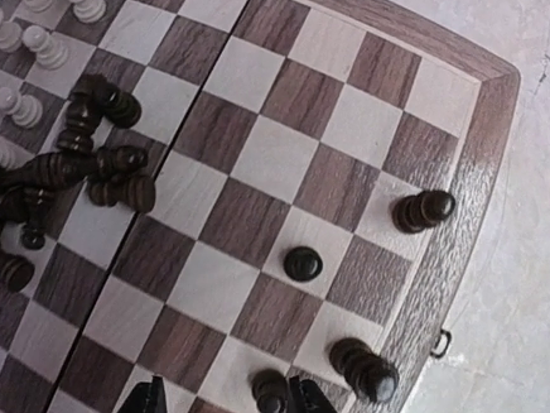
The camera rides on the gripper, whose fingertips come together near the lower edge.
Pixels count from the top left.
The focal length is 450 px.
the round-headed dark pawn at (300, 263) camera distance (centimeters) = 17.7
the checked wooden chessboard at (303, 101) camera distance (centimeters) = 19.5
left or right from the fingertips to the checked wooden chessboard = right
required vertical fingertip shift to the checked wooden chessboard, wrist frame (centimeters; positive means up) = +3.2
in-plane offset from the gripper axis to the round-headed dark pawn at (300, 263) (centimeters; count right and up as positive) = (+3.2, -2.2)
